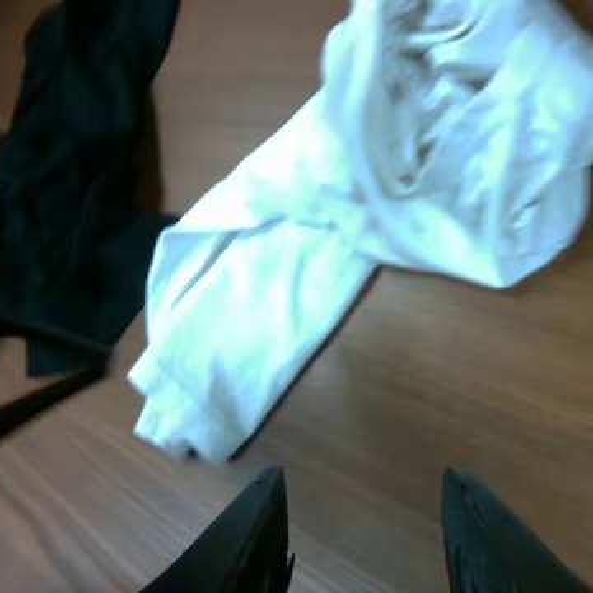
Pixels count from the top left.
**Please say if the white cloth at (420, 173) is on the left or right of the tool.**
right

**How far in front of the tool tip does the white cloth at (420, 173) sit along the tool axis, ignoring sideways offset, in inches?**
9.3 in

